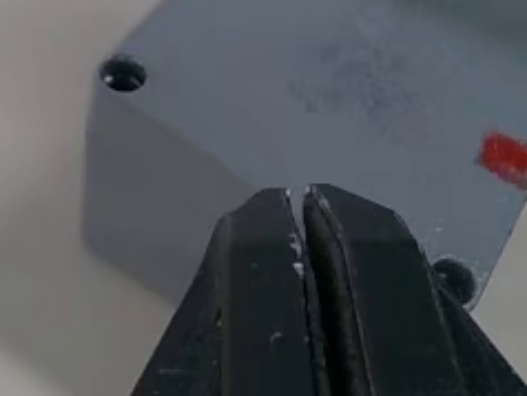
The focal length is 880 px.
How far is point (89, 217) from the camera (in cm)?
17.4
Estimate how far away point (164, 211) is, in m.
0.16
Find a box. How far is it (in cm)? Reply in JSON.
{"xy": [169, 198], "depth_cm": 15.6}
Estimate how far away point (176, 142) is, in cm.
14.3
